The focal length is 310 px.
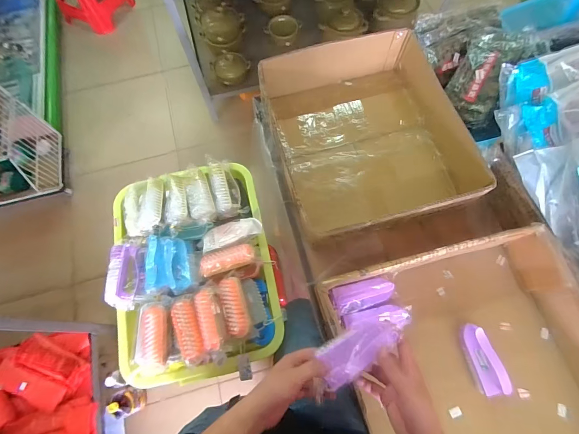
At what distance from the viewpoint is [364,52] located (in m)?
0.883

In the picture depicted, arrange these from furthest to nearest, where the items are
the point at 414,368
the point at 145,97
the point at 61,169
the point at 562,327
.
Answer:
the point at 145,97, the point at 61,169, the point at 562,327, the point at 414,368

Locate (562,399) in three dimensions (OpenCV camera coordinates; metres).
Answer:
(0.577, 0.385, 0.653)

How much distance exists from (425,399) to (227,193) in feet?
1.870

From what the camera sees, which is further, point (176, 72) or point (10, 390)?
point (176, 72)

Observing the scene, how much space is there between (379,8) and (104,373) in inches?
83.39

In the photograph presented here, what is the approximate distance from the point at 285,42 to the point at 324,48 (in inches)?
38.69

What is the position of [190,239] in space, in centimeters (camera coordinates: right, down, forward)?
(-24.8, 5.5, 77.2)

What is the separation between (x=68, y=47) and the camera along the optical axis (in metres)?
2.095

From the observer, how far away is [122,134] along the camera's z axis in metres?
1.832

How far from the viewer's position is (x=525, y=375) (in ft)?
2.205

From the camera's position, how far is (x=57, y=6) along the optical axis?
199.3cm

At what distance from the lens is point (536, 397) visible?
658 millimetres

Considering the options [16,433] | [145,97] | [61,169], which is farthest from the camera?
[145,97]

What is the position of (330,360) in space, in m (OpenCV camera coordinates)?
(0.062, 0.219, 0.472)

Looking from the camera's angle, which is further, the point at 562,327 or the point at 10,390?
the point at 10,390

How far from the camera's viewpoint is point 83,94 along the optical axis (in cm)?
166.2

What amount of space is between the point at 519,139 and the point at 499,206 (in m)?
0.163

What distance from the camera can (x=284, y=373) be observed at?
461mm

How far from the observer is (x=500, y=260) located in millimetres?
749

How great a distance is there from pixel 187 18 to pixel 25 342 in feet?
5.854

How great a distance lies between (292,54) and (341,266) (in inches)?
22.52

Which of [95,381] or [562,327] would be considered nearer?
[562,327]
